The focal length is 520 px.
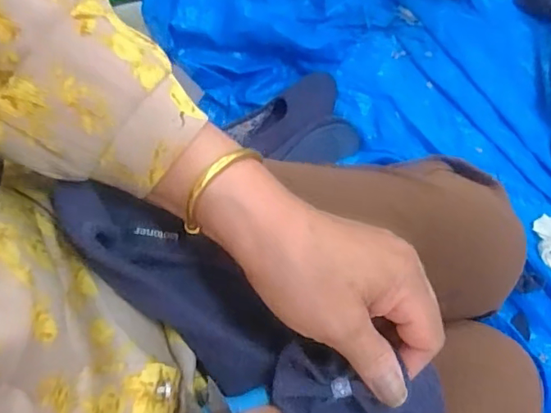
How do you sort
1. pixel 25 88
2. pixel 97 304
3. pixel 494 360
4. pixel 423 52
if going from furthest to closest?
pixel 423 52 → pixel 494 360 → pixel 97 304 → pixel 25 88

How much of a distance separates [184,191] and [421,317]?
0.13 m

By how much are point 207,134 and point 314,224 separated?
2.63 inches

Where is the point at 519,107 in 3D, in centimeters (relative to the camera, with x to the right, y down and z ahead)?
(40.9, -16.4, 83.9)

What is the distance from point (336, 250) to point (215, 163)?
7.0cm

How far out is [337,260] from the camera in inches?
9.53

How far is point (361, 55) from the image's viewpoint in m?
0.92

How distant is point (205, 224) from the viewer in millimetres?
264

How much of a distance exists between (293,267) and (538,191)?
687mm

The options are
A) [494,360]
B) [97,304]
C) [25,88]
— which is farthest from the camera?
[494,360]

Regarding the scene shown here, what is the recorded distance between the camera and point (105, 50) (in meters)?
0.25

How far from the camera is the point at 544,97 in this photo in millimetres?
838

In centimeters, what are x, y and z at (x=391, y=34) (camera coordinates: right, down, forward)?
(20.6, -29.2, 91.9)

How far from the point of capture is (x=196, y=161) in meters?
0.26

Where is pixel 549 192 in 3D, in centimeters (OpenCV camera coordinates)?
(43.9, -2.3, 77.9)

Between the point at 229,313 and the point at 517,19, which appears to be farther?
the point at 517,19

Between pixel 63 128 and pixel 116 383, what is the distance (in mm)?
124

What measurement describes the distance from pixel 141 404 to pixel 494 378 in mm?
218

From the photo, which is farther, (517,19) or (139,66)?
(517,19)

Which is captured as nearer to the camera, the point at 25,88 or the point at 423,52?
the point at 25,88

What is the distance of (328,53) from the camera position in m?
0.91

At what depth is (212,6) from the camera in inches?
34.69

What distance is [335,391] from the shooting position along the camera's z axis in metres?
0.27
